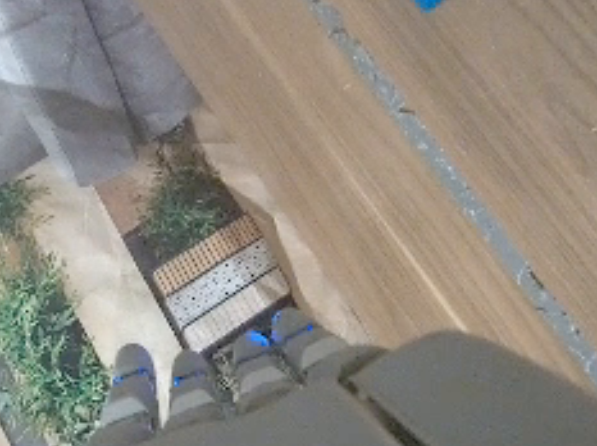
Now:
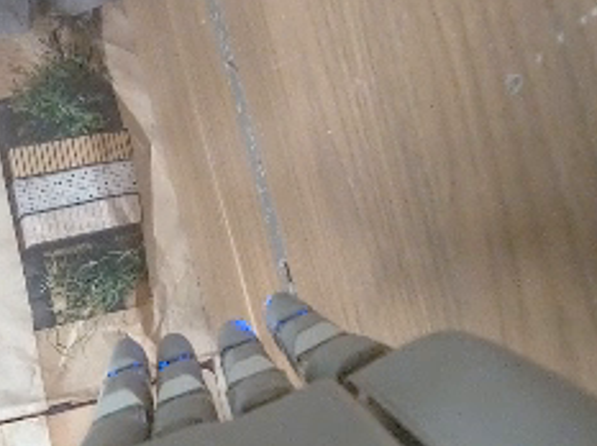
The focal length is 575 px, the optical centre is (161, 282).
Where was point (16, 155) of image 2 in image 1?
[160, 274]
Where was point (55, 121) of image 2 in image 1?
[183, 230]
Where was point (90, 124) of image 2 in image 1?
[215, 220]
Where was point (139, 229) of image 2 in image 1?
[292, 299]
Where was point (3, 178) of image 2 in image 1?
[155, 300]
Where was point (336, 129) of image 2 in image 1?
out of view
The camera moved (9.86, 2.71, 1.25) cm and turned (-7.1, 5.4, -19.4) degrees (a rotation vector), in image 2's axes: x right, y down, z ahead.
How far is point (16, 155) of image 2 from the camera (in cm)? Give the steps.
Match in image 1: (160, 274)
Lens distortion: small, but non-square pixels can throw off triangulation
Estimated depth ≈ 54.8 cm
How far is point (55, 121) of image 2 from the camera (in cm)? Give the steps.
Match in image 1: (183, 230)
Lens distortion: small, but non-square pixels can throw off triangulation
Estimated depth ≈ 55.5 cm
